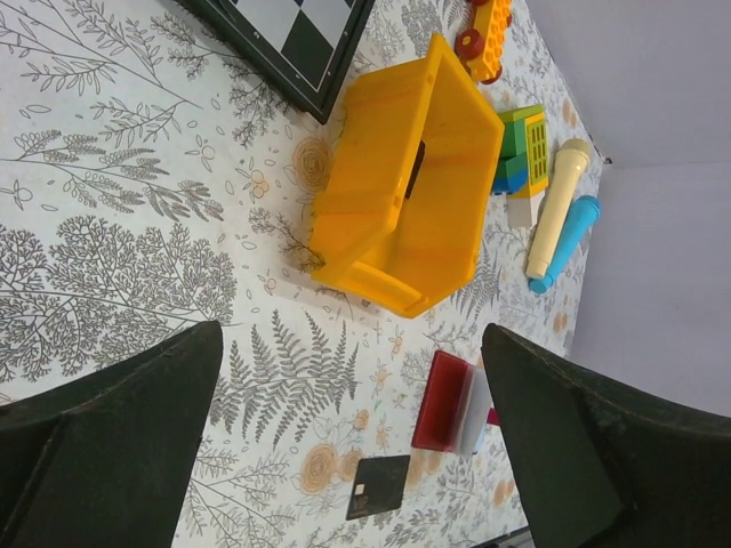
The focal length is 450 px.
Tell me the sideways offset of the yellow bin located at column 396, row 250 relative to the end effector. I need it in centimeters.
right by 3.7 cm
sideways move needed to align with the dark card, in centimeters?
right by 2.3 cm
Give me the depth of the dark card. I need it in centimeters.
42.2 cm
